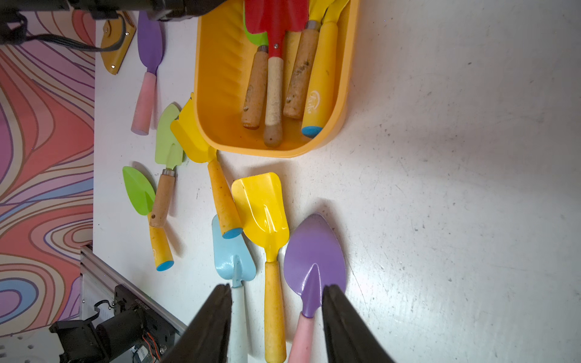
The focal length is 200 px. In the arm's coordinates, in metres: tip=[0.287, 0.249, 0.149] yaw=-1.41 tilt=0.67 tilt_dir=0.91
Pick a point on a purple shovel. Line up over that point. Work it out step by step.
Purple shovel: pixel (313, 257)
Going straight down, the gripper lands at: (344, 232)
Error right in the image: about -0.032 m
Error up in the image: about -0.027 m
Image right, in the arm's axes = (cos(yaw), sin(yaw)) = (cos(-1.41), sin(-1.41)) = (0.160, -0.987)
Image up, in the arm's axes = (-sin(yaw), cos(yaw)) = (0.987, 0.160)
Move = error right * image right + error up * image up = -0.032 * (0.160, -0.987) + (-0.027) * (0.987, 0.160) = (-0.032, 0.027) m
Goal = tip + move = (0.287, 0.249) + (-0.032, 0.027) = (0.255, 0.276) m
Length of the move = sqrt((-0.032)^2 + 0.027^2) = 0.042 m
Already lined up (within 0.02 m)? 0.042 >= 0.02, so no
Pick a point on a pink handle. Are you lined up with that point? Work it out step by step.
Pink handle: pixel (144, 107)
Going straight down, the gripper lands at: (344, 232)
Error right in the image: about -0.325 m
Error up in the image: about 0.167 m
Image right, in the arm's axes = (cos(yaw), sin(yaw)) = (cos(-1.41), sin(-1.41)) = (0.160, -0.987)
Image up, in the arm's axes = (-sin(yaw), cos(yaw)) = (0.987, 0.160)
Move = error right * image right + error up * image up = -0.325 * (0.160, -0.987) + 0.167 * (0.987, 0.160) = (0.113, 0.347) m
Goal = tip + move = (0.287, 0.249) + (0.113, 0.347) = (0.400, 0.596) m
Length of the move = sqrt(0.113^2 + 0.347^2) = 0.365 m
Lined up (within 0.02 m)? 0.365 >= 0.02, so no
